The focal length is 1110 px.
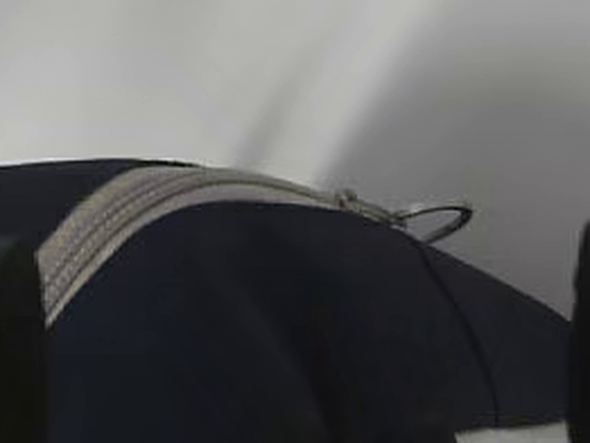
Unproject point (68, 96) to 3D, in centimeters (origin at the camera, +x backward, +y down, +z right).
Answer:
(-46.7, -5.3, -9.5)

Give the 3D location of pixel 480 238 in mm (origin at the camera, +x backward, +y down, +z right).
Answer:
(-366, 5, 61)

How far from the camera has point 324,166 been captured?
40.0 cm

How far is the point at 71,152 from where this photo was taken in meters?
0.463

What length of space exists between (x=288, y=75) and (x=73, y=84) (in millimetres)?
106

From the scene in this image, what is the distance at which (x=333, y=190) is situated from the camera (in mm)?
397

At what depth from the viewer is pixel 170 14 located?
44.5cm

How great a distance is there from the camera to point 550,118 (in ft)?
1.172

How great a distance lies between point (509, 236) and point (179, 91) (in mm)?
149

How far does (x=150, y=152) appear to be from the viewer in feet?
1.449

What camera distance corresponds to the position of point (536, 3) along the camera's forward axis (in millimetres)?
363

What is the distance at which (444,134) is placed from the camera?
14.83 inches

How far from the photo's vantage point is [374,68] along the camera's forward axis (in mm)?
393

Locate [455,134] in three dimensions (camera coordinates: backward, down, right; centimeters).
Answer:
(-37.5, -2.9, 5.5)
